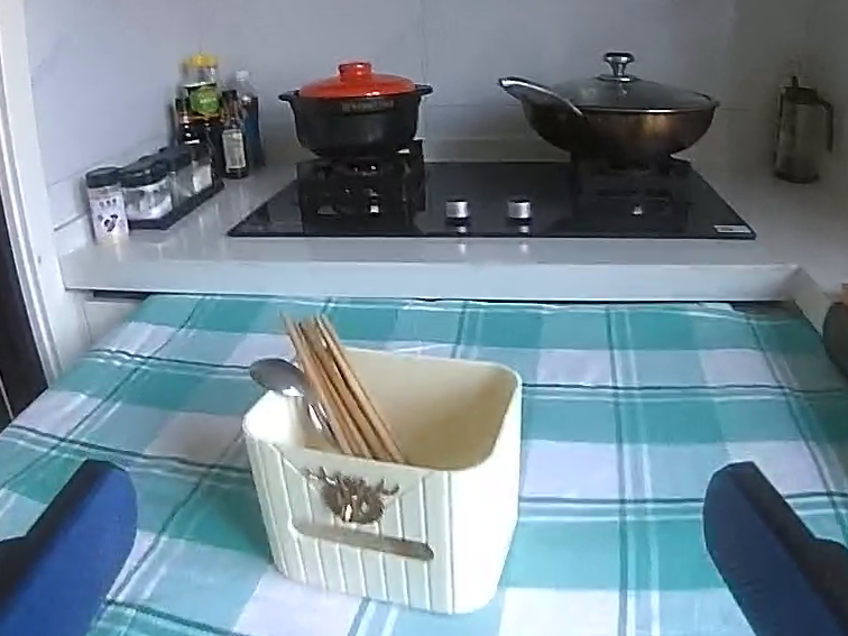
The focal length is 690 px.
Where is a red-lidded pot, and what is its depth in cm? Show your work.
Position in the image: (363, 109)
Endpoints: (292, 108), (418, 108)
Size in pixels = 418 - 292 = 126 px
Real size ~ 20.3 cm
Distance = focal length * real size / size in pixels = 690 * 20.3 / 126 = 111.2 cm
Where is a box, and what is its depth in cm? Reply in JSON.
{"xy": [420, 534], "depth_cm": 38.8}
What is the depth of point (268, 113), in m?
1.419
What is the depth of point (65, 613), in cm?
8.8
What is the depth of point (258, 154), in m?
1.385
